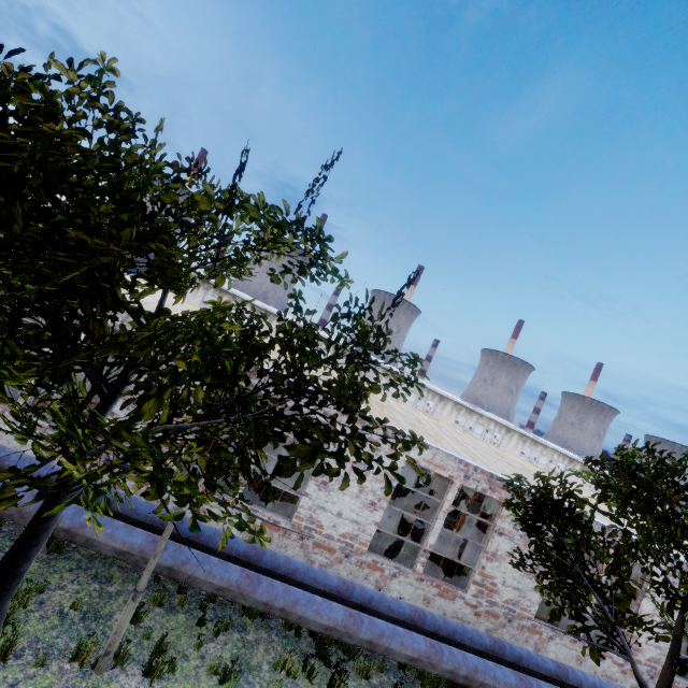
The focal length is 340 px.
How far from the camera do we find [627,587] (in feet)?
21.4

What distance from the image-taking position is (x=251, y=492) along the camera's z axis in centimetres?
1343

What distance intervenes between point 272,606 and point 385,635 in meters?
2.55

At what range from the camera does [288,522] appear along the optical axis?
10.3 m

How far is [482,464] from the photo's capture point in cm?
1149

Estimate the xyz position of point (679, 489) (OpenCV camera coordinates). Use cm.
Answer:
(699, 303, 716)

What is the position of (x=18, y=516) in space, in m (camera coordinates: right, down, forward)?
(-5.99, 3.18, 6.34)

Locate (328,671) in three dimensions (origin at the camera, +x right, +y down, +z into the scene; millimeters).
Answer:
(-334, 7021, 7379)

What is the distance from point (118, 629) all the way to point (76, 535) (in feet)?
6.58

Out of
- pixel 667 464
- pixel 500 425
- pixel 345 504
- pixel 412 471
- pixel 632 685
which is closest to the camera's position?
pixel 667 464

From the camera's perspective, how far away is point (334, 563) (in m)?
10.5

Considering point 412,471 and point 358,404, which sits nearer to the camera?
point 358,404

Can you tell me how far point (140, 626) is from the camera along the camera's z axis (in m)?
6.46

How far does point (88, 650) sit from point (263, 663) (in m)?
3.16

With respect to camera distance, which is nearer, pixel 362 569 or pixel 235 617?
pixel 235 617

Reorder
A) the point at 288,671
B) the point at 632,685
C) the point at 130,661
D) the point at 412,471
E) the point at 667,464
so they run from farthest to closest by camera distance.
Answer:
the point at 412,471 → the point at 632,685 → the point at 667,464 → the point at 288,671 → the point at 130,661

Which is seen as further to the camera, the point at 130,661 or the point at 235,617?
the point at 235,617

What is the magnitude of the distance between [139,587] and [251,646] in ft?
10.3

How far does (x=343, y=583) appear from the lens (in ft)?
27.6

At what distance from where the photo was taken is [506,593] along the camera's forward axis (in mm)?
11328

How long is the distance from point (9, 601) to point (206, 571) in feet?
9.68

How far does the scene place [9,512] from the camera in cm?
632

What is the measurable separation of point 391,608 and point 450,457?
4.51 m
